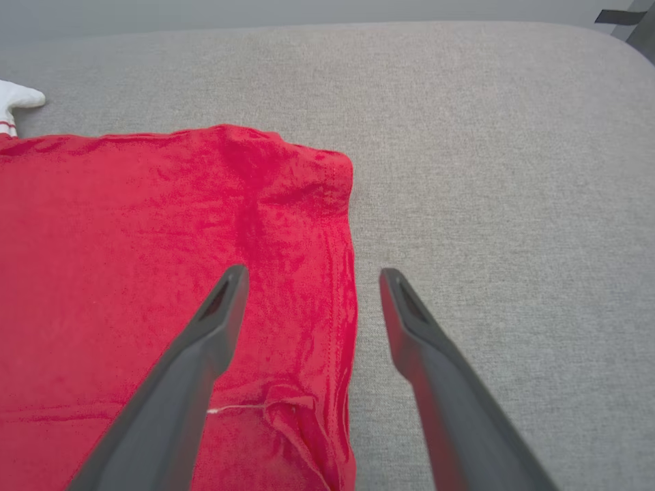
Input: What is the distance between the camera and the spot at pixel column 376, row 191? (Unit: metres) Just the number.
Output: 0.224
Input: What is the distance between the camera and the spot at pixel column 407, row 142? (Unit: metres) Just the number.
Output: 0.244
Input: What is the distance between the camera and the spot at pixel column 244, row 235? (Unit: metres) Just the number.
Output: 0.201
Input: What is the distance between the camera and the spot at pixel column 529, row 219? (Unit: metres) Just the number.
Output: 0.220
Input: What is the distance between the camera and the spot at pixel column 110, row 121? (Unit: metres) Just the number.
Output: 0.239
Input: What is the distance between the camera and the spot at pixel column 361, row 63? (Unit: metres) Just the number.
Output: 0.288
